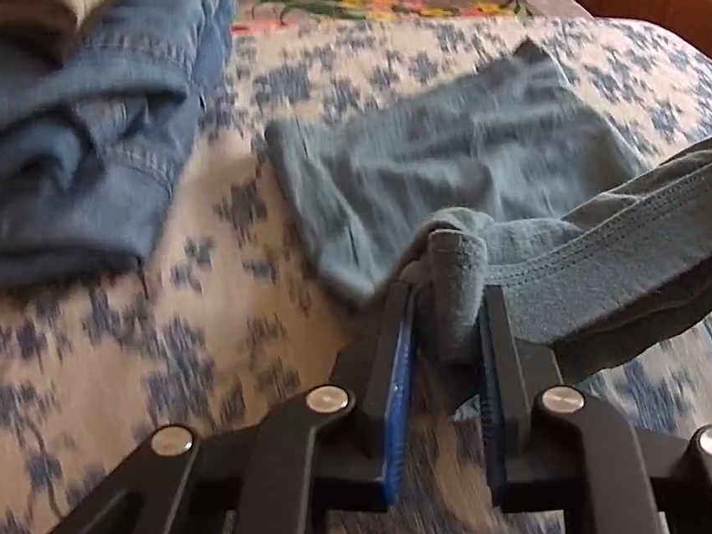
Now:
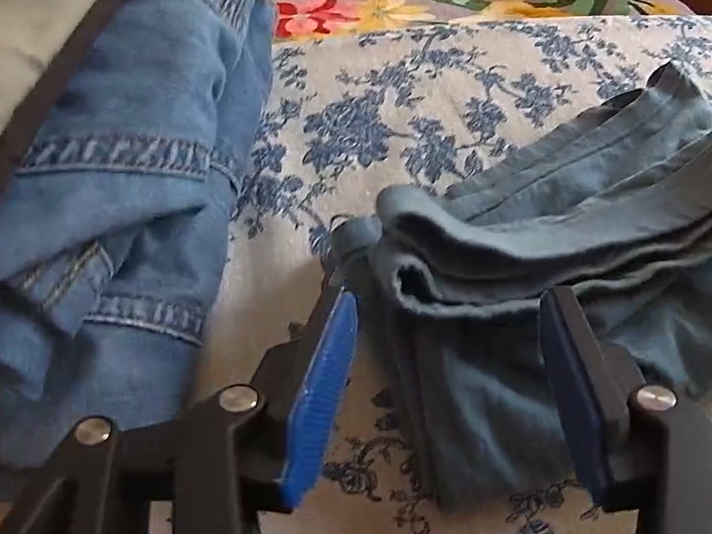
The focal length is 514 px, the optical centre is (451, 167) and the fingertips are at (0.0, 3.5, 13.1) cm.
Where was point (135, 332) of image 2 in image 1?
[131, 170]
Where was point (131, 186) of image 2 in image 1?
[148, 64]
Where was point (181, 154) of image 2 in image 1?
[177, 56]
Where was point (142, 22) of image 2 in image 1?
out of view
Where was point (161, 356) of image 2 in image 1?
[145, 185]
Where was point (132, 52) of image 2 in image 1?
out of view
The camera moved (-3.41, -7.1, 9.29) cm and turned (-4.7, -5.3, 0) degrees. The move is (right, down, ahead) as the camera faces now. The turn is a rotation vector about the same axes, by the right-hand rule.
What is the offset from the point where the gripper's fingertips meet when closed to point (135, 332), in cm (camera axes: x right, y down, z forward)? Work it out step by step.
In image 1: (131, 170)
Lens distortion: too large to triangulate
Estimated depth ≈ 13.3 cm
Right of the camera ≈ -9.9 cm
Down from the camera ≈ 5.2 cm
Offset = (right, down, depth) - fingertips = (-9.9, 5.2, 13.3) - (0.0, 3.5, 13.1) = (-9.9, 1.7, 0.2) cm
Between the fingers? no
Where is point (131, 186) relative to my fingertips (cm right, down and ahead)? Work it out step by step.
In image 1: (148, 64)
Lens distortion: too large to triangulate
Estimated depth ≈ 12.2 cm
Right of the camera ≈ -8.9 cm
Down from the camera ≈ 0.5 cm
Offset = (right, down, depth) - fingertips = (-8.9, 0.5, 12.2) - (0.0, 3.5, 13.1) = (-8.9, -3.0, -0.9) cm
Between the fingers? no
